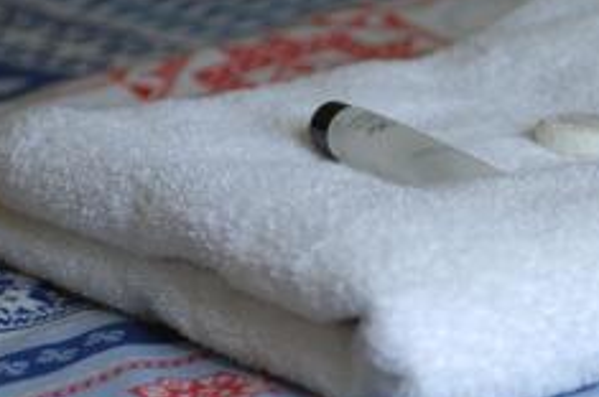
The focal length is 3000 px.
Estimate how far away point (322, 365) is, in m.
0.944
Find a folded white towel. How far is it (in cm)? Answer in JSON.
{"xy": [549, 222], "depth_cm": 94.2}
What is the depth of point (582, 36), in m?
1.146
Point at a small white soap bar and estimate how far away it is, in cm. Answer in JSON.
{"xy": [592, 136], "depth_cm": 103.0}
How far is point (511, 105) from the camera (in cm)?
109.7
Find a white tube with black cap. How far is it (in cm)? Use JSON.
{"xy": [391, 148], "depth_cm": 100.7}
